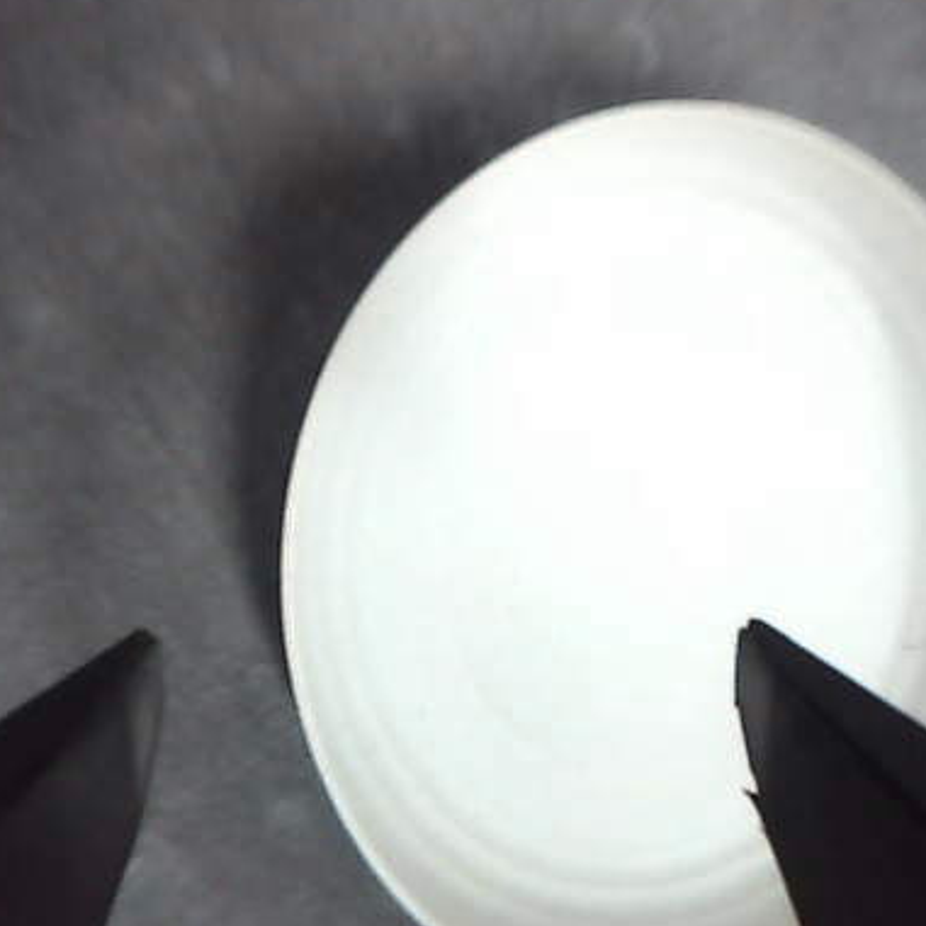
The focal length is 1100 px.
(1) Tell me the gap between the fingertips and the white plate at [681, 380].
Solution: 6.8 inches
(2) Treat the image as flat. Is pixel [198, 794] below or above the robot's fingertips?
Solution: below
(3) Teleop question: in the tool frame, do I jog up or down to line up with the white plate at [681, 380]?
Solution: down
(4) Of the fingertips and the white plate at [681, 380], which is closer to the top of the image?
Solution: the white plate at [681, 380]
